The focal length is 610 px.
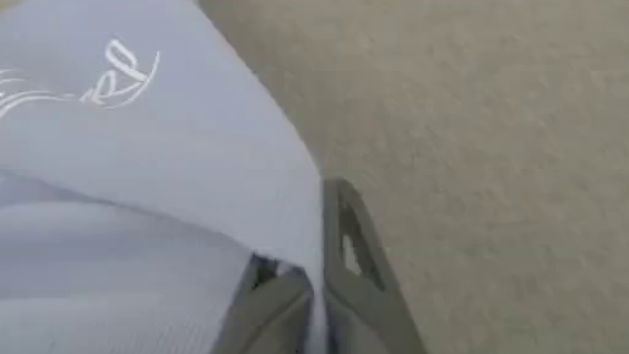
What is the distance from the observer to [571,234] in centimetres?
19.9

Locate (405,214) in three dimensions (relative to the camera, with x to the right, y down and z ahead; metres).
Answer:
(0.032, 0.013, 0.214)

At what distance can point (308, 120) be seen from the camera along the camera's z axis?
0.798 ft

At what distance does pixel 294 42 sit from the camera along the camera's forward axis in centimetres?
26.8

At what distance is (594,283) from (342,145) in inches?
3.88

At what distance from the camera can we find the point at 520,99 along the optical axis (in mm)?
228

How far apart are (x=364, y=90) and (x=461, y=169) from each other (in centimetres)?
5.4

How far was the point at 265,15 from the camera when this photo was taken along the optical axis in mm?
284

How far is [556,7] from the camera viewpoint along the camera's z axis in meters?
0.248

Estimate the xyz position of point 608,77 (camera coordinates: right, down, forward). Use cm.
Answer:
(11.1, -3.7, 22.5)

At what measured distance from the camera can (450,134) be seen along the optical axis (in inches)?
8.91

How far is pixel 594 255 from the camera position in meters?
0.194

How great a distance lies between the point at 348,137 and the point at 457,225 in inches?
2.15

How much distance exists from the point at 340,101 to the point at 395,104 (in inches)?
0.90

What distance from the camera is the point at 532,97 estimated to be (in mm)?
227

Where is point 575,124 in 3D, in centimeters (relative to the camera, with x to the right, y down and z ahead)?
(9.5, -1.9, 21.8)
